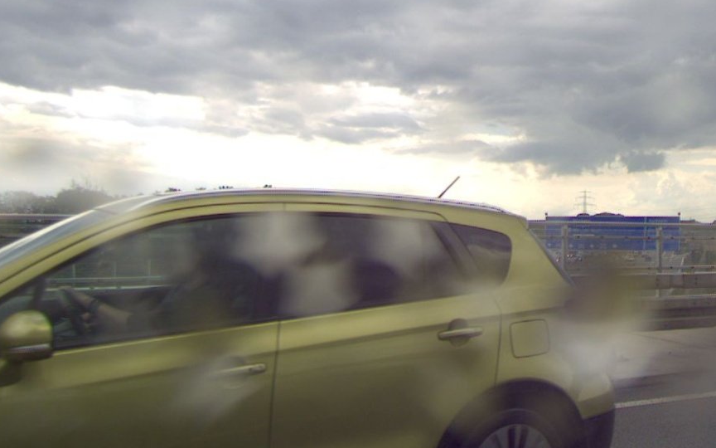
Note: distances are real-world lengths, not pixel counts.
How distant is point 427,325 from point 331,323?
1.30 feet

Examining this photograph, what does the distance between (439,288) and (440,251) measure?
22 cm

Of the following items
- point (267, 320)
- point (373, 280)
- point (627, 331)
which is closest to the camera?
point (267, 320)

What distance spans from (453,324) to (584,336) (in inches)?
26.5

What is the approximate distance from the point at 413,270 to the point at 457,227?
3.13 ft

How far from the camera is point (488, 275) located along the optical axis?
152 inches

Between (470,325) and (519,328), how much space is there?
0.77 feet

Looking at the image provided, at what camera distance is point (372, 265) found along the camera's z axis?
3450 mm

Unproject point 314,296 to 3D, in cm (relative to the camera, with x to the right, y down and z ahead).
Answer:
(-16, 28, 334)

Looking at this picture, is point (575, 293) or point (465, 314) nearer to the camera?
point (465, 314)

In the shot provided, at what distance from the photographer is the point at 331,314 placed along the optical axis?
3408 millimetres

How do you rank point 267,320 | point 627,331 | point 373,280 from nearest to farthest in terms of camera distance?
1. point 267,320
2. point 373,280
3. point 627,331

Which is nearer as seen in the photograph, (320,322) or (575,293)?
(320,322)

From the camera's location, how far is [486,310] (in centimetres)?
364

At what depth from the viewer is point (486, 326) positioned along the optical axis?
3.55 m

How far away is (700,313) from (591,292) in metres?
0.70

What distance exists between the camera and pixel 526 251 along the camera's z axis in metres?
3.74

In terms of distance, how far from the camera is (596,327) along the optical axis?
12.5 ft

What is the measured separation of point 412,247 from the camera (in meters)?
3.83

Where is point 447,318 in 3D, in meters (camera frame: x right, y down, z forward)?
(0.40, 0.40, 3.54)

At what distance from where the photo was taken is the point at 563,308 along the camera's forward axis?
12.4 ft

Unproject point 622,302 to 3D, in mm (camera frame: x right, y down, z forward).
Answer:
(1297, 372, 3858)
